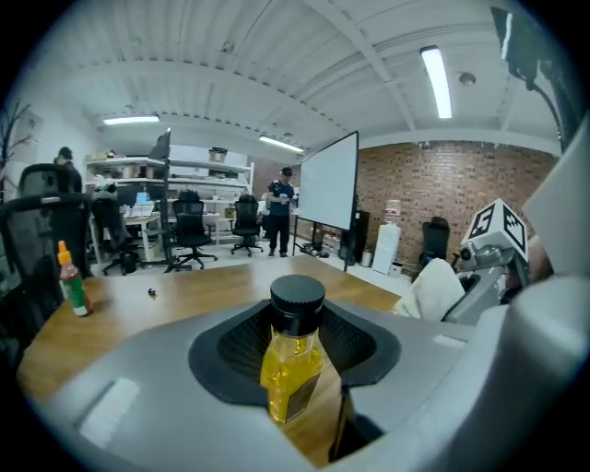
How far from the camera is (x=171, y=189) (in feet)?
7.743

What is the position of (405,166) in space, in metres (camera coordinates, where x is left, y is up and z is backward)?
(-2.012, 1.216, -2.012)

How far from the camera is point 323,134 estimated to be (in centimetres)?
300.1

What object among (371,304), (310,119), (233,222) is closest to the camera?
(371,304)

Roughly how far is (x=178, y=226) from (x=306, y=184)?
2036 millimetres

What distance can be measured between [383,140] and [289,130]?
85.82 inches

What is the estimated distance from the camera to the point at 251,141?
3.353 metres

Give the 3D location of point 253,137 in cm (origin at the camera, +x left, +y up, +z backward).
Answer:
(104.6, 239.7, -303.9)

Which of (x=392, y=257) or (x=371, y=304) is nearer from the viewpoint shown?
(x=371, y=304)

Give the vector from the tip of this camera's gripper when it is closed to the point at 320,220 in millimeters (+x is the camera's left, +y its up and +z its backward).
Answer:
(-288, 195, -1484)

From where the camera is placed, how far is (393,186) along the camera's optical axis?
222.8cm

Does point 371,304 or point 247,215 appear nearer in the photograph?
point 371,304

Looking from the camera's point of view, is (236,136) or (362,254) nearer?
(362,254)

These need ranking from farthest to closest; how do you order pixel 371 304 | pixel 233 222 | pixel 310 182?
1. pixel 233 222
2. pixel 310 182
3. pixel 371 304

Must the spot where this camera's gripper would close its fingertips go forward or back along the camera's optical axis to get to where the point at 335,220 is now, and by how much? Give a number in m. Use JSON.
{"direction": "forward", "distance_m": 1.245}

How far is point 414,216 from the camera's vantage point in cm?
196.5

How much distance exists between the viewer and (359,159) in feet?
9.000

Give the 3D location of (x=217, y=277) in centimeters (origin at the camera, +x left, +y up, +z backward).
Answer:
(25.5, -14.9, -41.4)

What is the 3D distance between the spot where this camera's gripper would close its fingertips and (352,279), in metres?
0.458

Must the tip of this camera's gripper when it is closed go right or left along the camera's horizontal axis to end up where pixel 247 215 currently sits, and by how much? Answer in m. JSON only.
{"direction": "left", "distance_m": 0.967}

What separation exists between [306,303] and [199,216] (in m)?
2.504

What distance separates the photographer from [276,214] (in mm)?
2325

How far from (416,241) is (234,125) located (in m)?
4.471

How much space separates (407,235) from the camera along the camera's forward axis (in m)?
2.066

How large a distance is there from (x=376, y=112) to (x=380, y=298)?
3.035 m

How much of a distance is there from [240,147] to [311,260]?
3.923 meters

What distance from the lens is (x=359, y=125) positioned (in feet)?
7.829
